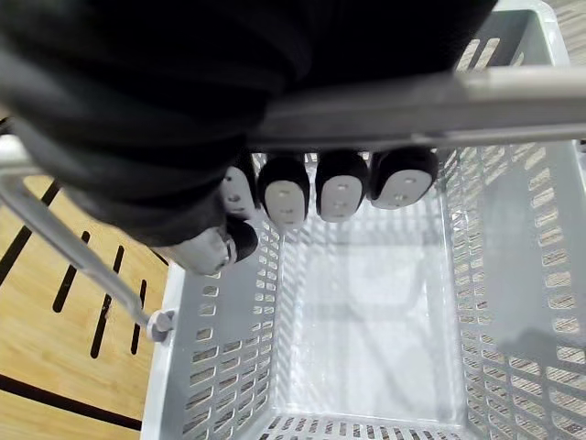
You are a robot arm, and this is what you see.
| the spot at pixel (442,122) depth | 6.2 cm |
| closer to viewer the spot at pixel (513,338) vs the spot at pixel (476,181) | the spot at pixel (513,338) |
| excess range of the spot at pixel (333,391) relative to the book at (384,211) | book not found |
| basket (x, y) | (514,276) |
